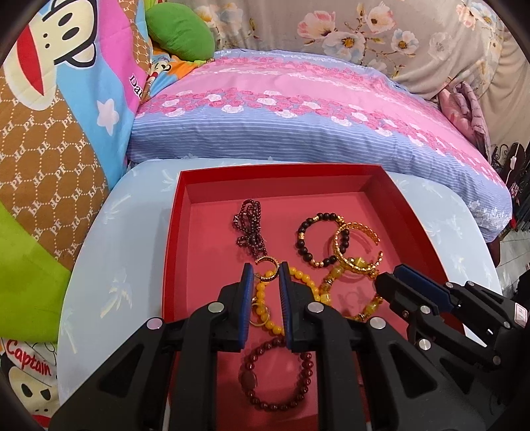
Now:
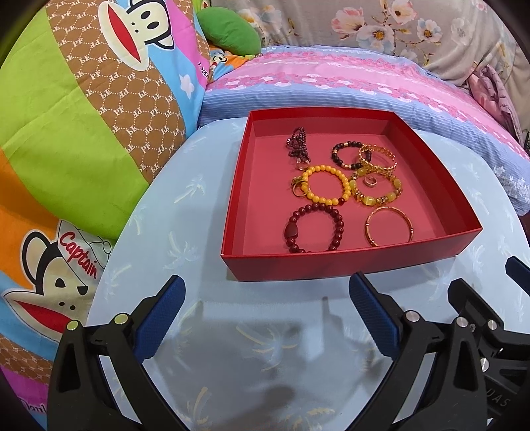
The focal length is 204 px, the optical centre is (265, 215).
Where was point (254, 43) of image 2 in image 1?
[207, 46]
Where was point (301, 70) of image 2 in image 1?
[258, 84]
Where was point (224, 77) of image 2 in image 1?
[163, 92]
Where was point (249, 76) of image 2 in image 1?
[193, 92]
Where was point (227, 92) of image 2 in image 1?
[160, 120]
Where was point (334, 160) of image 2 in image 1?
[300, 252]
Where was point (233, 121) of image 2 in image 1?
[164, 166]
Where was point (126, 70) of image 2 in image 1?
[23, 114]
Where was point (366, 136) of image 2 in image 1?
[341, 197]
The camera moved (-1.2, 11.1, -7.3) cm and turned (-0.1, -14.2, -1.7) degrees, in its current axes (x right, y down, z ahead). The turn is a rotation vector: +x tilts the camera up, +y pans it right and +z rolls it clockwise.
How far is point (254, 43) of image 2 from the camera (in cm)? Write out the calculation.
Same point in image 1: (207, 46)
Lens distortion: too large to triangulate
Depth ~ 66.0 cm
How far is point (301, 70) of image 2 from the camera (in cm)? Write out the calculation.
Same point in image 1: (258, 84)
Lens distortion: too large to triangulate
Depth ~ 47.5 cm
